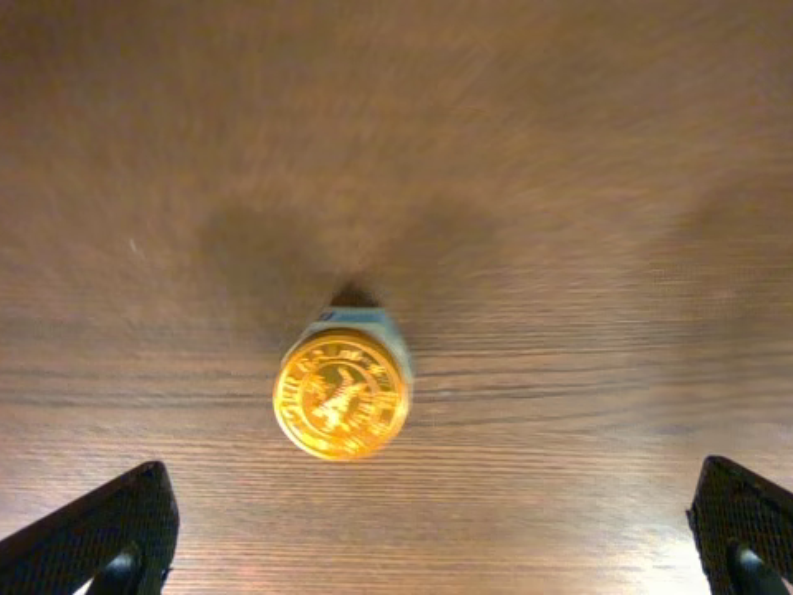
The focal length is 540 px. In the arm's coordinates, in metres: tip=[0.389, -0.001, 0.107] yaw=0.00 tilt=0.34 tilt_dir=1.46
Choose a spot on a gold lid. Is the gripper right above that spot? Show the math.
Gold lid: at (341, 397)
Spot straight below the gripper: (426, 346)
Gap right in the image: about -0.026 m
Gap up in the image: about -0.005 m
Image right, in the arm's axes = (cos(yaw), sin(yaw)) = (cos(0.00), sin(0.00)) = (1.000, 0.000)
Image up, in the arm's axes = (-sin(yaw), cos(yaw)) = (0.000, 1.000)
Move = gap right * image right + gap up * image up = -0.026 * (1.000, 0.000) + (-0.005) * (0.000, 1.000) = (-0.026, -0.005) m
Goal = tip + move = (0.389, -0.001) + (-0.026, -0.005) = (0.363, -0.006) m
Distance to move = sqrt((-0.026)^2 + (-0.005)^2) = 0.026 m
Lined up (within 0.02 m)? 0.026 >= 0.02, so no
